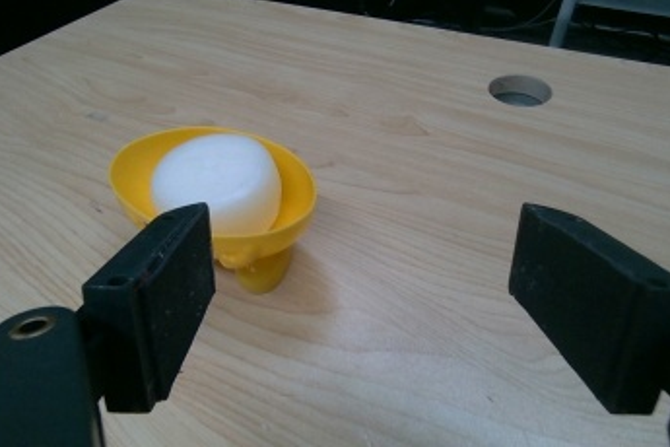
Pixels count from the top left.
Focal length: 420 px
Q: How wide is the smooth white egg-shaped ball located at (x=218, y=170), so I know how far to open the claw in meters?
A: 0.064
